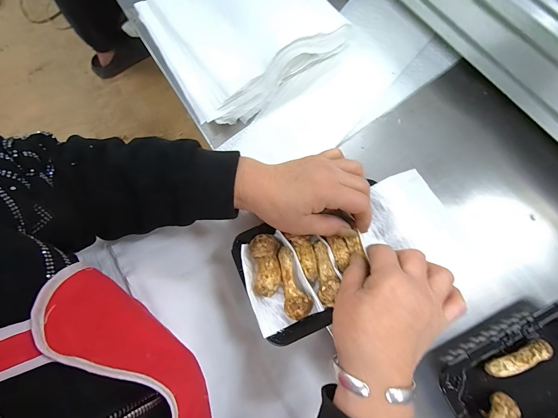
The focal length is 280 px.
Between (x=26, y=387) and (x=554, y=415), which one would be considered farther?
(x=554, y=415)

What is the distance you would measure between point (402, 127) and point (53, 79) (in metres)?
1.514

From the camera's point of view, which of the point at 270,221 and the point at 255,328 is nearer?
the point at 270,221

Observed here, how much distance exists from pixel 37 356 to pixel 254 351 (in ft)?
0.803

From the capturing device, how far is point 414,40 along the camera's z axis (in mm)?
435

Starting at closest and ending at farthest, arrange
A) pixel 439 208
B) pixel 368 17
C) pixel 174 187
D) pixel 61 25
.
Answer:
pixel 174 187 → pixel 439 208 → pixel 368 17 → pixel 61 25

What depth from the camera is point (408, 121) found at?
0.393 m

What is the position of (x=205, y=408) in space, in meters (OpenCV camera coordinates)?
(-0.058, 0.157, 0.220)

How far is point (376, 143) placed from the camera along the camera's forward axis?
0.388 m

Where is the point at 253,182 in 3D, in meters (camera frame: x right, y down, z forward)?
(-0.025, -0.026, 0.276)

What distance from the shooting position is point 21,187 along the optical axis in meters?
0.225

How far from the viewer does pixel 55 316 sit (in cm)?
17.2

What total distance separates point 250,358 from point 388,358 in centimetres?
19.7

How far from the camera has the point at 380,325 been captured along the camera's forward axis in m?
0.212

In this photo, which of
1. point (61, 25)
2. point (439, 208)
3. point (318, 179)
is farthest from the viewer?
point (61, 25)

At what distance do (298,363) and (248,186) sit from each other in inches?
9.45

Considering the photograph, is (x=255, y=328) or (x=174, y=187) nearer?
(x=174, y=187)

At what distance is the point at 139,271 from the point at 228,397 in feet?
0.557

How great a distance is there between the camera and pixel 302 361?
1.175ft

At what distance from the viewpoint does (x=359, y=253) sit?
30.0 centimetres

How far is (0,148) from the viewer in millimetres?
227

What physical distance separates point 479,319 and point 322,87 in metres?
0.357

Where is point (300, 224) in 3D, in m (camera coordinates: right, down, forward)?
(0.021, 0.015, 0.277)
